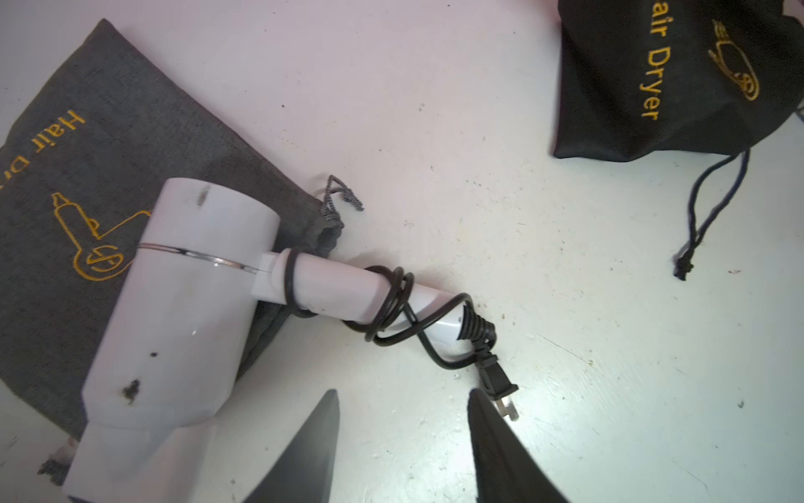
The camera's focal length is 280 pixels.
<question>How far left or right, up or down, and forward or back must the fingertips move to reach the black pouch at column 682, row 76 in metres? Roughly is fine. Use signs: + is right and up and forward.</question>
<answer>[0.21, 0.10, 0.18]</answer>
<question>what's the forward distance to the grey pouch at column 110, row 131 from the fingertips along the gripper's pointing direction
Use metres. Roughly is fine.</question>
<answer>0.16</answer>
<question>The grey pouch at column 110, row 131 sideways from the fingers: how far in metres? Roughly is fine. Count right as positive.</question>
<answer>-0.22</answer>
